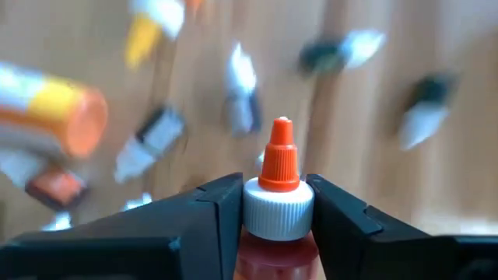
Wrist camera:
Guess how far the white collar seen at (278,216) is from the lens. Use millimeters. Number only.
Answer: 82
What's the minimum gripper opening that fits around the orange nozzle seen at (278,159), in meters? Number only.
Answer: 0.012
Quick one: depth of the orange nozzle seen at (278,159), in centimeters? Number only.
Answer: 8.9
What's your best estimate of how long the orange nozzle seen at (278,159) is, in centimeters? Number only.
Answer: 2.6
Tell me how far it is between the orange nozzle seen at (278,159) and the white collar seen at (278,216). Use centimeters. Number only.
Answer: 1.9
